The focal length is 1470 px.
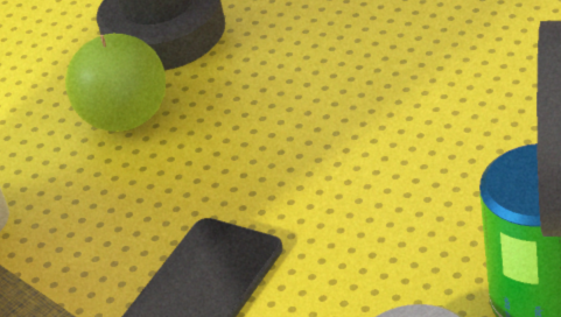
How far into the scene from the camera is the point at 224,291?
3.323 feet

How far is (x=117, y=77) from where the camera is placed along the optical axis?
1.127m

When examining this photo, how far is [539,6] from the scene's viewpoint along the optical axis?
1.213 meters

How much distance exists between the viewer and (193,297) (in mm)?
1014

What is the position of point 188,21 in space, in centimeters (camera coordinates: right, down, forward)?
(-7.5, -11.2, 121.3)

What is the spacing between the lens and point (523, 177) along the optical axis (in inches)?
35.57

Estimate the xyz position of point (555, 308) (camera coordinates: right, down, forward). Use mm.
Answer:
(174, 95, 924)

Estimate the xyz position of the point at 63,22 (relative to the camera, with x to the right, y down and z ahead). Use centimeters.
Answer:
(-19.0, -11.9, 130.2)

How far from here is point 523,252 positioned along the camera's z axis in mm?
895

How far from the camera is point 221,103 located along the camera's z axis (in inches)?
46.59

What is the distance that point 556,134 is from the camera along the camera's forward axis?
1.381 ft

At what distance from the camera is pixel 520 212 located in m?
0.881
